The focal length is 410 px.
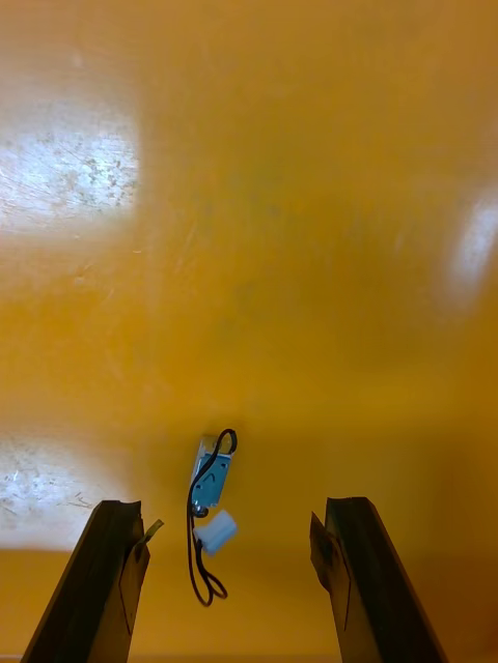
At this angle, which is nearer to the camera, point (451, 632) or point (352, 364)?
point (352, 364)

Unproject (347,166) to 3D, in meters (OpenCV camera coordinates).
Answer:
(0.033, -0.047, 0.124)

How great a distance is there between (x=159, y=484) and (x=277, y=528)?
1.91 inches

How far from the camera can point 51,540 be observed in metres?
0.148

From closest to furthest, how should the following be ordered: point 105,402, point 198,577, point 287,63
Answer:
point 287,63
point 105,402
point 198,577

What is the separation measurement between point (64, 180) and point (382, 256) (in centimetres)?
10.0

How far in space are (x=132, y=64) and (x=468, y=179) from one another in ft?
0.349

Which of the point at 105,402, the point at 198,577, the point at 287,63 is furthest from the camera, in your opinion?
the point at 198,577

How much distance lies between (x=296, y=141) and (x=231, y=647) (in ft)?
0.640

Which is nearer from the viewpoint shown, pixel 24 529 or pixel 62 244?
pixel 62 244

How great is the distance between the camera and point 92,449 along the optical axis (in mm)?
140

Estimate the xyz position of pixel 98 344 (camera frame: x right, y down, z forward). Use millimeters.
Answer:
(-45, 7, 131)

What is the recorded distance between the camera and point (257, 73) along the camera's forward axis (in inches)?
4.55

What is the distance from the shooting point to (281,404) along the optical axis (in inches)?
5.56

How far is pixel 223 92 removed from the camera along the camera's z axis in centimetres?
11.6

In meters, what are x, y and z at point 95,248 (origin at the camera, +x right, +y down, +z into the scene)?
(-0.044, -0.022, 0.124)

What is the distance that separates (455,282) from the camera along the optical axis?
5.31 inches

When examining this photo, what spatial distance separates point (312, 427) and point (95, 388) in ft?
0.248

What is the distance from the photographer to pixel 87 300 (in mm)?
128

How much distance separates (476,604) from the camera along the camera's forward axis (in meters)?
0.170

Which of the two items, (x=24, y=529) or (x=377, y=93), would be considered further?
(x=24, y=529)

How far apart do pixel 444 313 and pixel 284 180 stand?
7.0 cm

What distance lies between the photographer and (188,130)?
118mm
